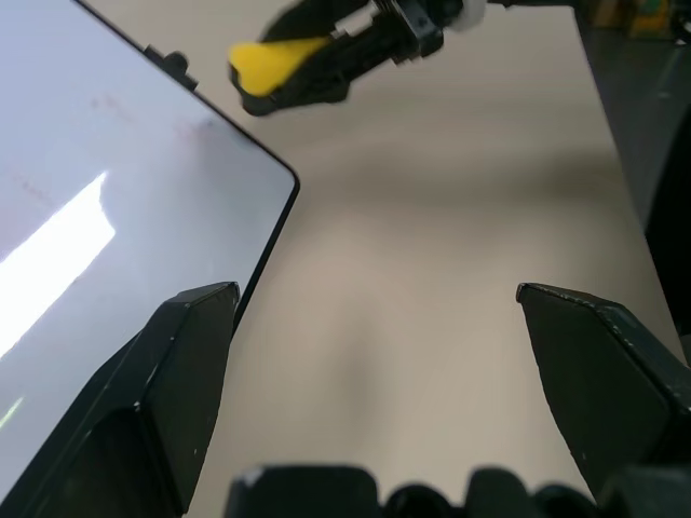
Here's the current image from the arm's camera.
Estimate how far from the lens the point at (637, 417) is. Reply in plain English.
Around 63 mm.

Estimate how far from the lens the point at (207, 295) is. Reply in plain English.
Around 85 mm.

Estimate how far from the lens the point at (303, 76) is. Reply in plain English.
Around 208 mm.

